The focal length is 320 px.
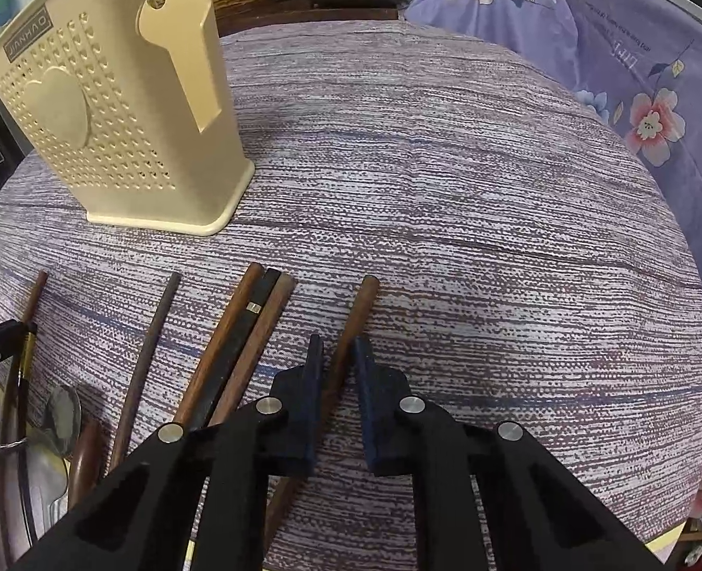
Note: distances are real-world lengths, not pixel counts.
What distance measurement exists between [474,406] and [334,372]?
58 millimetres

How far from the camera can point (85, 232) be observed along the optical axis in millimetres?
170

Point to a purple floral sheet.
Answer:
[651,98]

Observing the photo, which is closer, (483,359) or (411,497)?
(411,497)

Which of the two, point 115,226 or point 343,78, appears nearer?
point 115,226

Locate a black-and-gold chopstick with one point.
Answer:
[25,364]

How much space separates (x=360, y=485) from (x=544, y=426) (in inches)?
3.06

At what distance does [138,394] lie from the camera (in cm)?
11.9

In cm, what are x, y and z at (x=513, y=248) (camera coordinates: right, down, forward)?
(8.4, -1.8, 15.0)

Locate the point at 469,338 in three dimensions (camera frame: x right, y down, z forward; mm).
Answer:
(51, 23, 130)

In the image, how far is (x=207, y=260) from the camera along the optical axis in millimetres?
155

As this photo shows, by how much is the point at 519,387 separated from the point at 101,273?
0.232 meters

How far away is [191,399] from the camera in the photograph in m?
0.115

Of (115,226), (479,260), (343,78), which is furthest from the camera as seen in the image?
(343,78)

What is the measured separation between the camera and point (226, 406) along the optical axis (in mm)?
115

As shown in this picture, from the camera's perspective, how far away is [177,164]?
0.121 metres

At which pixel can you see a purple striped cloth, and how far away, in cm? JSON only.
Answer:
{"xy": [442, 161], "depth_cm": 18.2}

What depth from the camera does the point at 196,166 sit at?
13.1 centimetres

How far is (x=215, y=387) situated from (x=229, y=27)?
65.5 cm

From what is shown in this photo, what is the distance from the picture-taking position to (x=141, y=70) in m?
0.077
